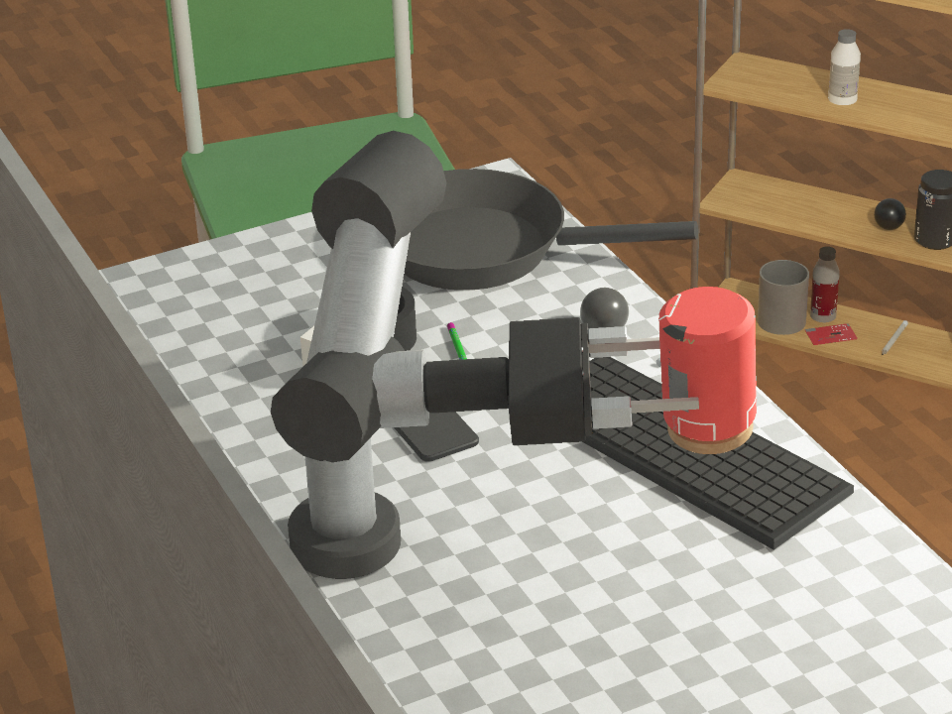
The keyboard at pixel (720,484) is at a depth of 7.6 ft.
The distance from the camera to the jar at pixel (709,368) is 6.2 ft.
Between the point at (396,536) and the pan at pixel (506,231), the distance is 2.1 ft.
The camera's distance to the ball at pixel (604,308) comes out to 8.4 ft.
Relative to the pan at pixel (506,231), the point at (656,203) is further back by 5.9 ft.
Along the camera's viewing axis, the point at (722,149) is 15.7 ft out.
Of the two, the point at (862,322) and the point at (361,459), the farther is the point at (862,322).
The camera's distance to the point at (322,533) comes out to 7.3 ft.
